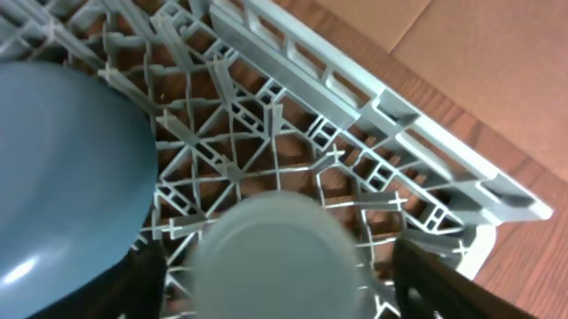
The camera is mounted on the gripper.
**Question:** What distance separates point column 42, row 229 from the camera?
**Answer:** around 0.149 meters

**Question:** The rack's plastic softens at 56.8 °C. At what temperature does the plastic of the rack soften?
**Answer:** 56.8 °C

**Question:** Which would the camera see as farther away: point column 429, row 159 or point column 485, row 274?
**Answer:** point column 485, row 274

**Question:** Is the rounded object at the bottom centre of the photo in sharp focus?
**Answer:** No, it is blurry and out of focus.

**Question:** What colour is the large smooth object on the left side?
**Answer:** Blue

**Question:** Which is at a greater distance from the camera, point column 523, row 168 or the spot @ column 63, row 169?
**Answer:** point column 523, row 168

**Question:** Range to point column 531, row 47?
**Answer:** around 0.242 meters

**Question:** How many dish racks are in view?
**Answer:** There is one dish rack.

